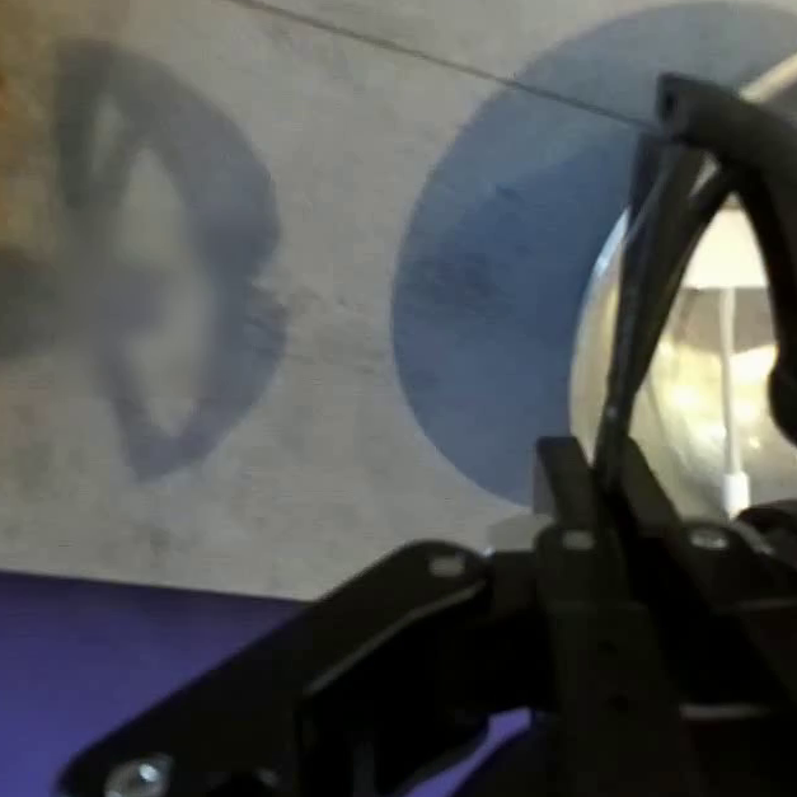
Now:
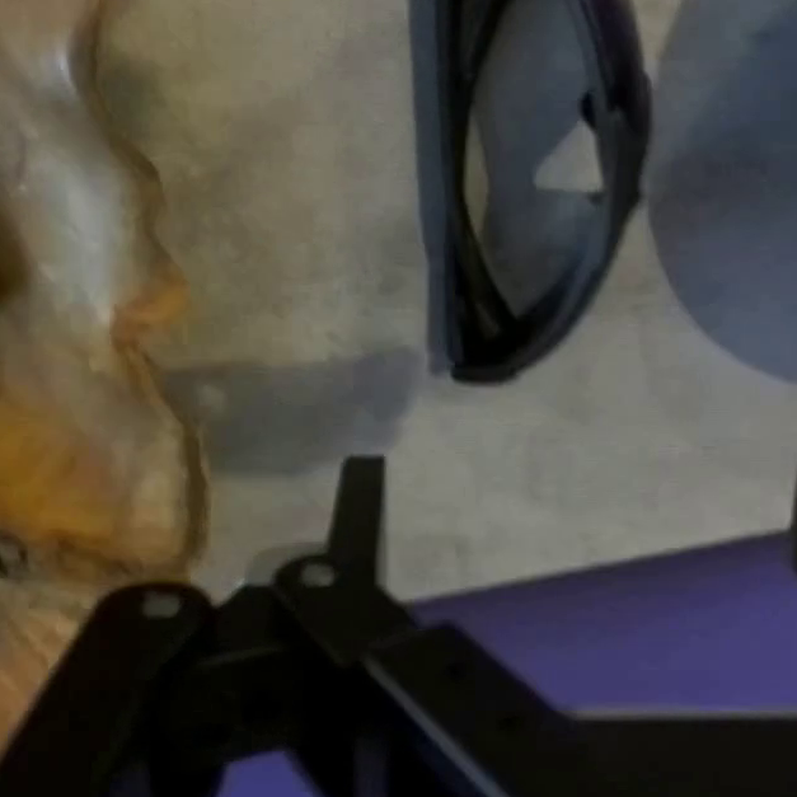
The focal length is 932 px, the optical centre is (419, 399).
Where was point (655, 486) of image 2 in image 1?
[339, 535]
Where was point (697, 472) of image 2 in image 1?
[376, 534]
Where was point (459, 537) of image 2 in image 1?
[156, 527]
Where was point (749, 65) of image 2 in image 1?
[494, 210]
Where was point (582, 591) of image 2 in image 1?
[250, 618]
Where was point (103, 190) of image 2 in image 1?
out of view
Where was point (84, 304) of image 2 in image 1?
out of view
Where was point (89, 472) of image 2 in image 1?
out of view
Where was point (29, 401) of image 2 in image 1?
out of view
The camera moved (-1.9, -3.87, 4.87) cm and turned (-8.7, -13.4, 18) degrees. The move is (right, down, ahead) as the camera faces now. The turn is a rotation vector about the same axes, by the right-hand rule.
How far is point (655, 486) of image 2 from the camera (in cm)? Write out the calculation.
Same point in image 1: (339, 535)
Lens distortion: small
Without the rotation = (339, 535) rotated by (8.7, 13.4, -18) degrees = (579, 379)
Shift in y = 379 - 486 = -107 px
Pixels from centre = 379 - 399 = -20 px
Depth = (focal length * move down - pixels from centre * move ahead) / shift = (932 * (-3.87) - (-20) * 4.87) / (-107) = (-3606.84 - (-97.4)) / (-107) = -3509.44 / (-107) = 32.8 cm
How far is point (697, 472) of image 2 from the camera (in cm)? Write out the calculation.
Same point in image 1: (376, 534)
Lens distortion: small
Without the rotation = (376, 534) rotated by (8.7, 13.4, -18) degrees = (615, 367)
Shift in y = 367 - 472 = -105 px
Pixels from centre = 367 - 399 = -32 px
Depth = (focal length * move down - pixels from centre * move ahead) / shift = (932 * (-3.87) - (-32) * 4.87) / (-105) = (-3606.84 - (-155.84)) / (-105) = -3451 / (-105) = 32.9 cm
